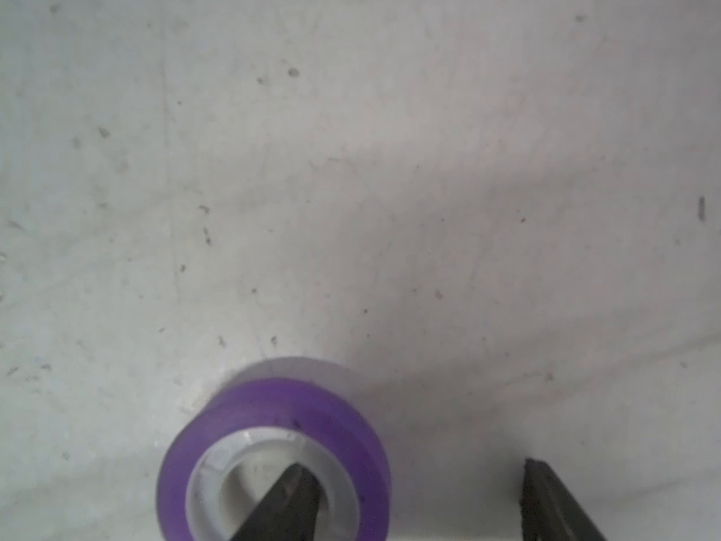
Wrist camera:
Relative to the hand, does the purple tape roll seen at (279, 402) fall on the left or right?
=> left
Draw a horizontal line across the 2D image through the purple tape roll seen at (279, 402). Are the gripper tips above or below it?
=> below
